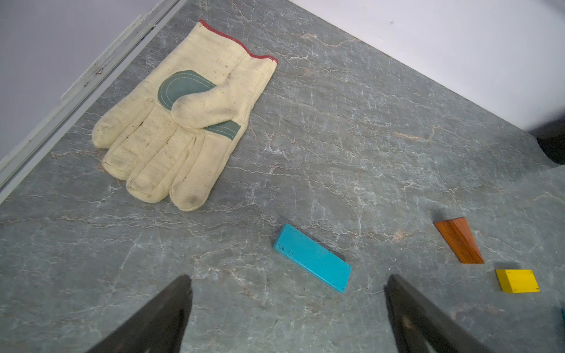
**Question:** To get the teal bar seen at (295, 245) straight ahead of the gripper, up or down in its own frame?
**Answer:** In the gripper's own frame, pointing straight at the teal bar seen at (295, 245) requires the gripper to move down.

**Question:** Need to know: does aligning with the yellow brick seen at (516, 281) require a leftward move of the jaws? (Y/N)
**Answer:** N

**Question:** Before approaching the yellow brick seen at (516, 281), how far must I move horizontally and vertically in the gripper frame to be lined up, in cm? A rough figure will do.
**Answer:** You'd move 34 cm to the right and 17 cm down.

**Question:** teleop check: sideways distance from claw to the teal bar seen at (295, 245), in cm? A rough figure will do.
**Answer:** That's 1 cm to the right.

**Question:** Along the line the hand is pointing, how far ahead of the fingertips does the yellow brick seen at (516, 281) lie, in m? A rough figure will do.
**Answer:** Close to 0.13 m.

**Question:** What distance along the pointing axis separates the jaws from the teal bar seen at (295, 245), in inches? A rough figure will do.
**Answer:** 4 in along the approach axis.

